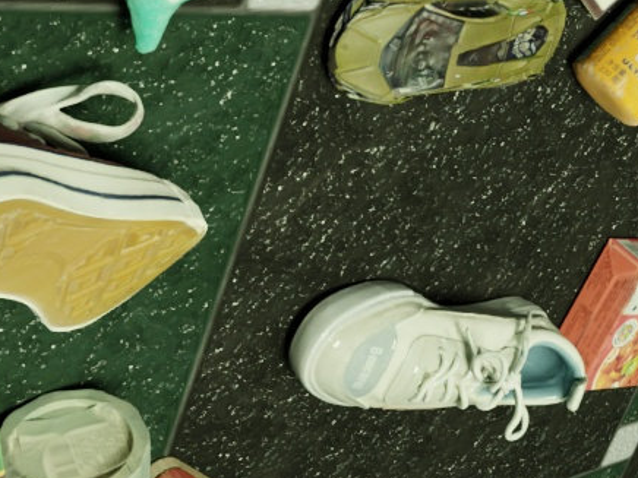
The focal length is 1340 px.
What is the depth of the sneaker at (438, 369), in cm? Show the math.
Edges: (297, 328), (586, 388)
True size across the line of sight ≈ 19.2 cm
Apparent size = √((586 - 297)² + (388 - 328)²) = 295 px
Depth = focal length · true size / apparent size = 1340 · 19.2 / 295 = 87.2 cm
